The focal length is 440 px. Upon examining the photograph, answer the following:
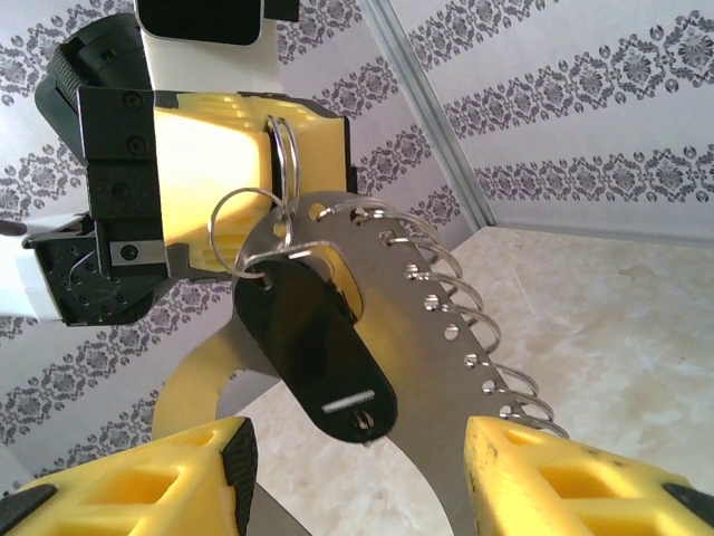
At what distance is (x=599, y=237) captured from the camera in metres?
0.666

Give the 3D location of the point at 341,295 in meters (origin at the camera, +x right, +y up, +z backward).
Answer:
(-0.003, -0.005, -0.094)

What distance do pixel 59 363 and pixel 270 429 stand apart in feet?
1.179

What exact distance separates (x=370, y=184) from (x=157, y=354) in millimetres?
480

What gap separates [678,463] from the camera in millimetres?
315

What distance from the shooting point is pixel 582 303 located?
0.516 m

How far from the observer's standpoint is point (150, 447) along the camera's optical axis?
0.250 ft

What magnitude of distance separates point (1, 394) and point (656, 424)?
858mm

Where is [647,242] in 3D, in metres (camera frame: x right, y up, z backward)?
(0.364, 0.037, -0.545)

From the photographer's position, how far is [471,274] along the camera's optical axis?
28.46 inches

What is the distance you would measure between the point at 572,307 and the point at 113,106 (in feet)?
1.679

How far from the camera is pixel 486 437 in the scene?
79mm

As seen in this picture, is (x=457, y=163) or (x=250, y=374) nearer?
(x=250, y=374)

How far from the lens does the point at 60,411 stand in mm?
703

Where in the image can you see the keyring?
(316, 346)

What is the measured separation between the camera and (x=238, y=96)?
0.143 meters

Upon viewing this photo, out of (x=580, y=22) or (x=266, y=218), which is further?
(x=580, y=22)

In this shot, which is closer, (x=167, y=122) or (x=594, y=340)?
(x=167, y=122)
